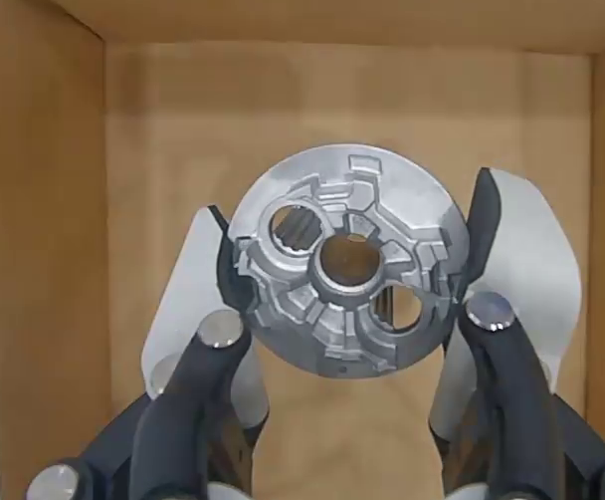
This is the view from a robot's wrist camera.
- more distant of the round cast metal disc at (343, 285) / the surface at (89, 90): the surface at (89, 90)
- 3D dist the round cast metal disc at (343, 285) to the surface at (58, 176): 115 mm
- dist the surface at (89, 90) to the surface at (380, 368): 152 mm
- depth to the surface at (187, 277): 105 mm
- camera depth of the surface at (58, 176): 175 mm
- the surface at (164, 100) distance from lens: 202 mm
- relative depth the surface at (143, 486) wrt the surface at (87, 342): -127 mm
